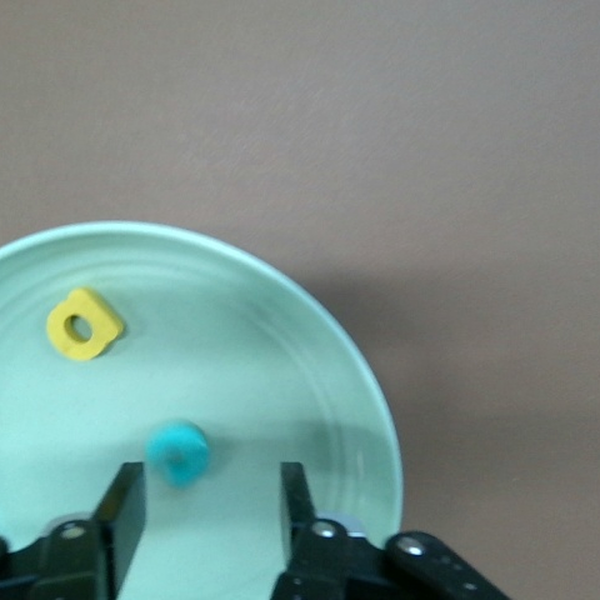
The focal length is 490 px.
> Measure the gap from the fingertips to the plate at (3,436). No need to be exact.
Looks like 0.09 meters.
